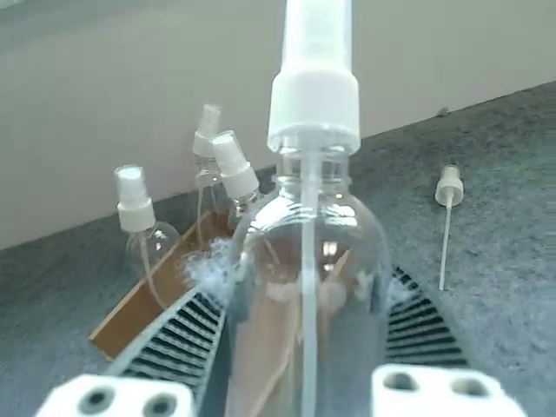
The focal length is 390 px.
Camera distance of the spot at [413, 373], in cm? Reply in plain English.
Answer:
It's 7.7 centimetres away.
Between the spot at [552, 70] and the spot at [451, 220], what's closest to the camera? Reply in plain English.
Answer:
It's the spot at [451, 220].
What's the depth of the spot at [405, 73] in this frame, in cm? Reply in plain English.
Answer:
Roughly 43.5 centimetres.
